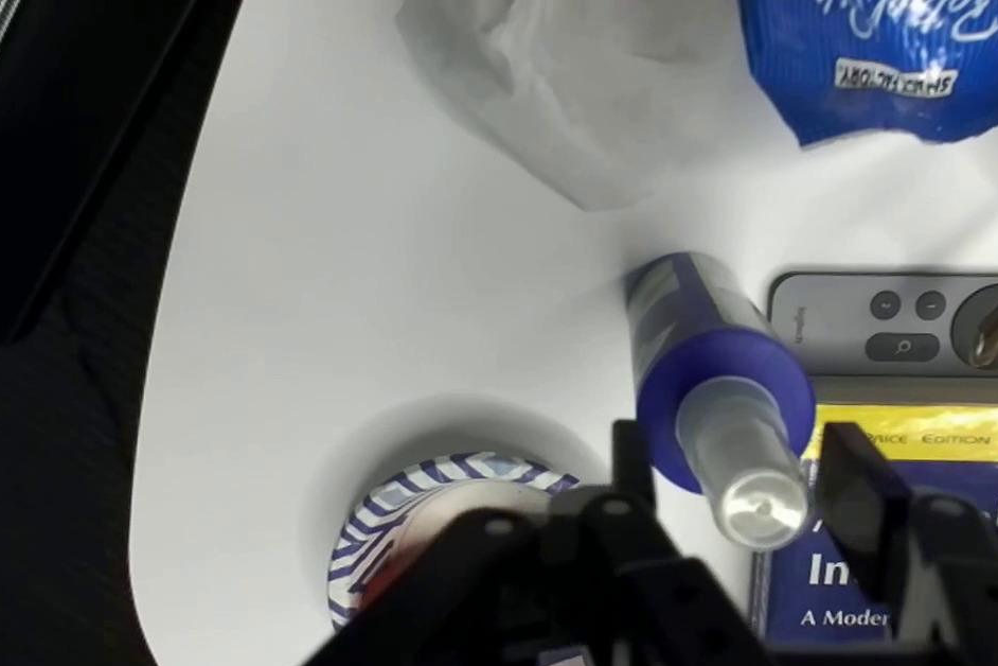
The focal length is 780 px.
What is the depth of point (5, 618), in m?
1.37
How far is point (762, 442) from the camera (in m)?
0.18
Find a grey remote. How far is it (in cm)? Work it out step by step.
Pixel: (886, 325)
Edge pixels: (931, 375), (932, 274)
Size in the image = sqrt((932 - 931)^2 + (375 - 274)^2) = 101 px
Real size: about 4.5 cm
Depth = focal length * real size / size in the image = 780 * 4.5 / 101 = 34.8 cm
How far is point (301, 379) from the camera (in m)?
0.37
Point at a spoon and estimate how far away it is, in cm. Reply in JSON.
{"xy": [994, 330], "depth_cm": 26.9}
